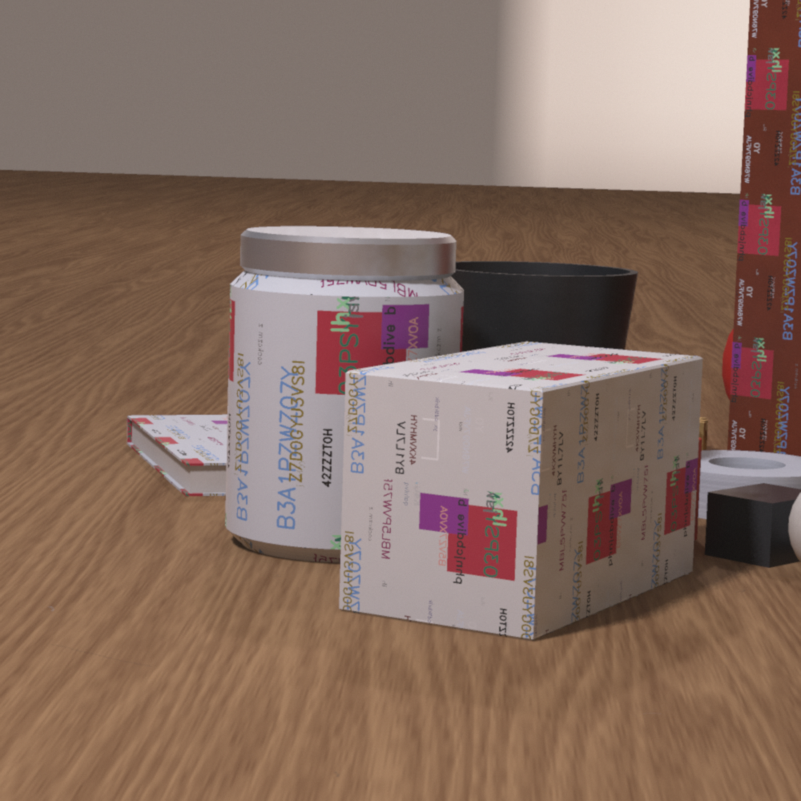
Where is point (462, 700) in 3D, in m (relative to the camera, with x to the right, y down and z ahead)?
(0.017, 0.082, 0.603)

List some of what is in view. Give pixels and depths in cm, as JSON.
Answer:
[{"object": "box", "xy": [517, 485], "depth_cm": 67.1}, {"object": "jar", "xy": [303, 357], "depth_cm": 77.1}]

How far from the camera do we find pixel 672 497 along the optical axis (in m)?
0.76

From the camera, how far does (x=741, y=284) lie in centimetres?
103.7

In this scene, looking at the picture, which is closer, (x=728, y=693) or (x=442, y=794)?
(x=442, y=794)

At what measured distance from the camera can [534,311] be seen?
848mm

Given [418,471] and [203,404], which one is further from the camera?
[203,404]

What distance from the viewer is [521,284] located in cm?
84.6

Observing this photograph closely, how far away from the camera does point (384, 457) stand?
693 millimetres

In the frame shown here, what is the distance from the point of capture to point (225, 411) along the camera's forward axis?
1172mm

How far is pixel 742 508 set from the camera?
31.69 inches

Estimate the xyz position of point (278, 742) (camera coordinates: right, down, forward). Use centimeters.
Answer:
(-3.1, 8.6, 55.7)

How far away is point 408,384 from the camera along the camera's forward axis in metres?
0.69

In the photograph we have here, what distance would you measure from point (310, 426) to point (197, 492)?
0.15 meters

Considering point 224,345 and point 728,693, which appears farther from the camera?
point 224,345

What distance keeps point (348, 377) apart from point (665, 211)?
135.84 inches

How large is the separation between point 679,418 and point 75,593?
0.21m

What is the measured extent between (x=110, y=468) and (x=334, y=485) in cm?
22.6
